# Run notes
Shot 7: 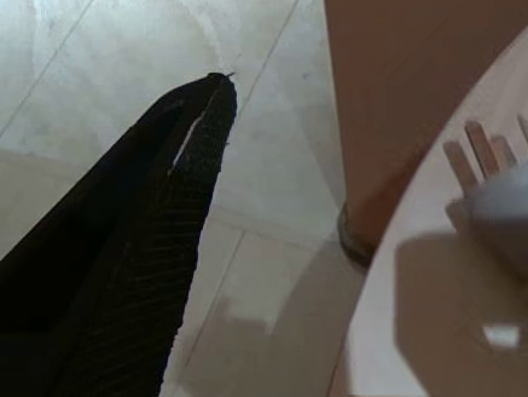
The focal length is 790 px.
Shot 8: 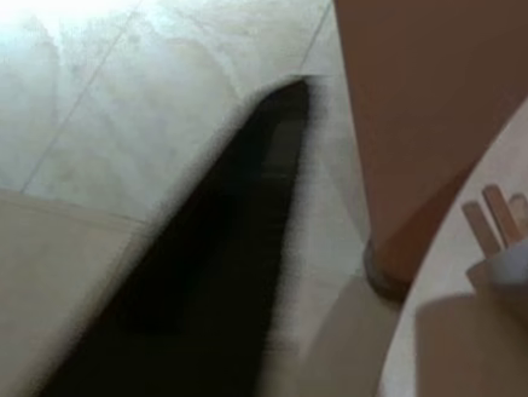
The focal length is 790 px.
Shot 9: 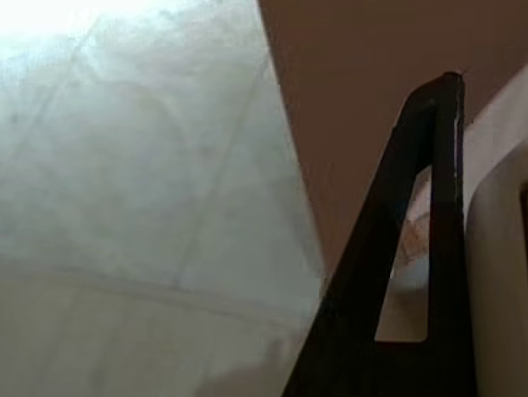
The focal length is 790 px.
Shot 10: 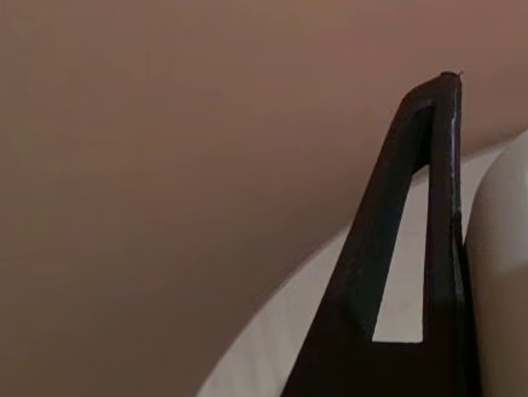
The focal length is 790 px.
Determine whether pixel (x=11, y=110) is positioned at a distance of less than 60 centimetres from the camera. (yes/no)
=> Yes
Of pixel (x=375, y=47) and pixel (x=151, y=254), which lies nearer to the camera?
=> Pixel (x=375, y=47)
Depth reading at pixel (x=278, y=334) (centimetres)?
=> About 45.6 centimetres
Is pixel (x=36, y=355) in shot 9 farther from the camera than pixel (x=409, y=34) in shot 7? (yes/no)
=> Yes
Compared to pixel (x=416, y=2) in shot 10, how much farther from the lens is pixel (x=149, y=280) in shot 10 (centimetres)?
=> About 17.0 centimetres
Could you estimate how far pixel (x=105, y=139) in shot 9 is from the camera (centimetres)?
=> About 132.0 centimetres
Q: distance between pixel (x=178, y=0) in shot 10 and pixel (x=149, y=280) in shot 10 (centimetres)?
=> About 24.3 centimetres
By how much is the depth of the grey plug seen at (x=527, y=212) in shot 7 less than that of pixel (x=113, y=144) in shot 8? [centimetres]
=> 106.8 centimetres
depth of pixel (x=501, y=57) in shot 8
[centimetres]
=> About 57.1 centimetres
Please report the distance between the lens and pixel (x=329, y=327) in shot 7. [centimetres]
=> About 107.6 centimetres
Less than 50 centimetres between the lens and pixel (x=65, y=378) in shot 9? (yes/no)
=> No
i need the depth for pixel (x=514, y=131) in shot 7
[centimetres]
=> About 26.3 centimetres
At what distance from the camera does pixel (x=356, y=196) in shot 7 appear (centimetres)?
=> About 98.9 centimetres
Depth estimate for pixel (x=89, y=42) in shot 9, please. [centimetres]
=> About 143.1 centimetres
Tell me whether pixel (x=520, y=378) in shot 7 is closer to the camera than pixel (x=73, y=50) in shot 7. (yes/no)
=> Yes
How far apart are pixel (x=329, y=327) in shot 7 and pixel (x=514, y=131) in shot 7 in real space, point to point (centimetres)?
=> About 83.6 centimetres
